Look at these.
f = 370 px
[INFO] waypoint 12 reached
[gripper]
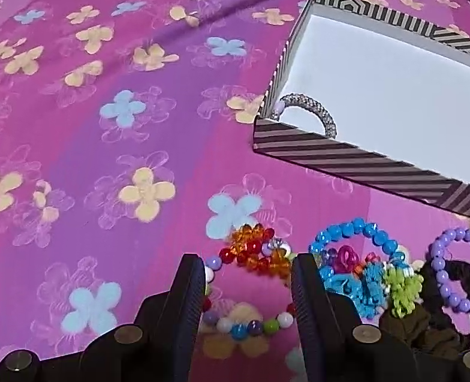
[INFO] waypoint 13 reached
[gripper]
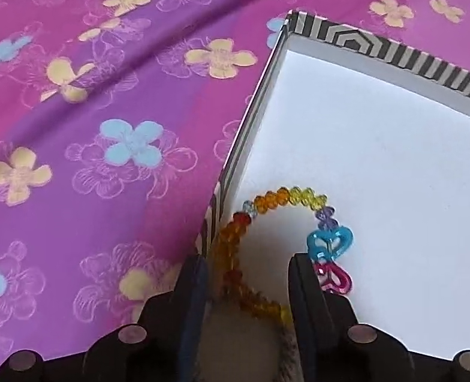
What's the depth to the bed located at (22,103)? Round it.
Approx. 20 cm.
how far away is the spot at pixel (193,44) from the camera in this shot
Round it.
Approx. 24 cm.
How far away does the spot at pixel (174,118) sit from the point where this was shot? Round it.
Approx. 22 cm.
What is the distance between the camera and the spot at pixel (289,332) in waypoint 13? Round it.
Approx. 17 cm.
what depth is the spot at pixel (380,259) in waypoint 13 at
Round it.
Approx. 19 cm.
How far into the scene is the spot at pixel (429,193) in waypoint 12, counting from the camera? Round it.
Approx. 25 cm.
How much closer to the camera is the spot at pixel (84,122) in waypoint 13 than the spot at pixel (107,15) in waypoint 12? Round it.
17 cm.
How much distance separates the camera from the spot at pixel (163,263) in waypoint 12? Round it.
Approx. 23 cm.
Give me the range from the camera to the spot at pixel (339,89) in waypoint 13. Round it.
Approx. 23 cm.
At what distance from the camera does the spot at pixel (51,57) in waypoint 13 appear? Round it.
Approx. 22 cm.
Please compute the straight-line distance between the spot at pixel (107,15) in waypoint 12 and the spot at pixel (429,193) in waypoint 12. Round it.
Approx. 39 cm.
